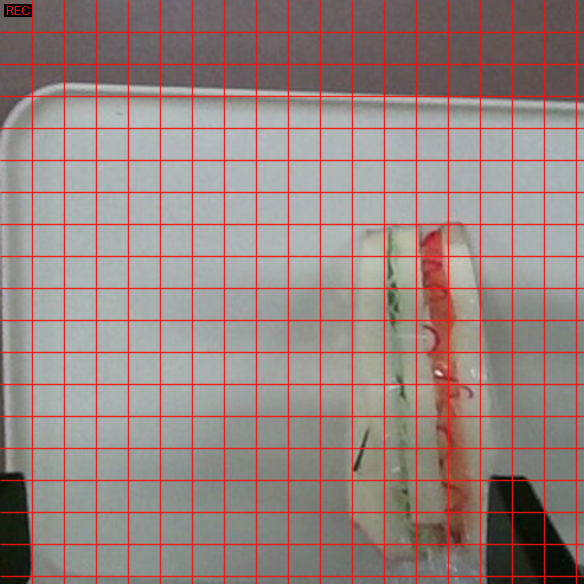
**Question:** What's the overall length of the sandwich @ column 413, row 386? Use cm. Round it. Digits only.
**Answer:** 14

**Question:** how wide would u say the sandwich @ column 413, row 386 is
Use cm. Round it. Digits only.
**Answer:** 6

